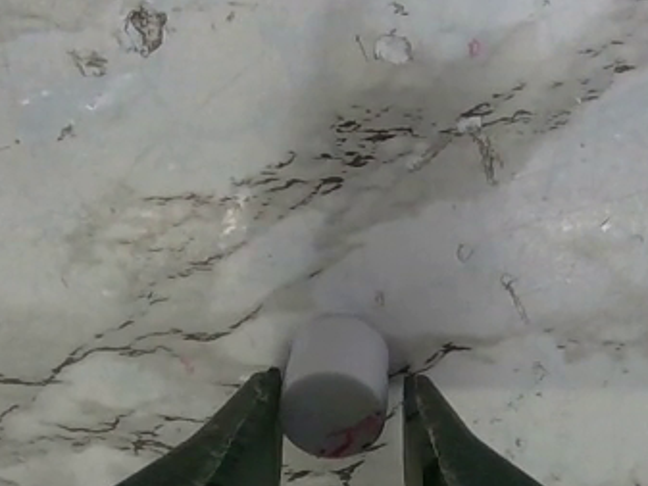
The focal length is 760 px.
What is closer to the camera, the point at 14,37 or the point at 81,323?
the point at 14,37

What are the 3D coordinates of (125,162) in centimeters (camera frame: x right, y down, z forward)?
(-3.6, -1.5, 14.1)

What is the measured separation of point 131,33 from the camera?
5.20 inches

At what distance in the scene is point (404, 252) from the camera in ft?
0.470

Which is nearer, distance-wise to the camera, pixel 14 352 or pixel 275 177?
pixel 275 177

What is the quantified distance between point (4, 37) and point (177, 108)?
3.1 cm

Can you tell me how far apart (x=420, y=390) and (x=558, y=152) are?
1.92 inches

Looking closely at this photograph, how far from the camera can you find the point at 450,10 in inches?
4.93

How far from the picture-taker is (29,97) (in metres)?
0.138

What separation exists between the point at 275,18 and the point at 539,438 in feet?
0.329

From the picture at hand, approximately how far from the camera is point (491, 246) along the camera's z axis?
14.1 centimetres

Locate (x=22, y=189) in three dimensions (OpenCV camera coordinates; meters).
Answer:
(-0.056, -0.010, 0.146)

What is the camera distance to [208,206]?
143 millimetres

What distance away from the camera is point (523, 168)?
0.135 m

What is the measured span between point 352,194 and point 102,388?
0.070 meters

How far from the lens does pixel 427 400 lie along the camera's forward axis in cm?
12.4

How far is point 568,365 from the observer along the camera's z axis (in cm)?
15.0

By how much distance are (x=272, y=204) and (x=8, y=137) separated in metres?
0.049

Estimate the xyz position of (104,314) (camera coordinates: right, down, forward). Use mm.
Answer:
(-44, 15, 155)

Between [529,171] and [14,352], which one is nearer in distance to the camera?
[529,171]
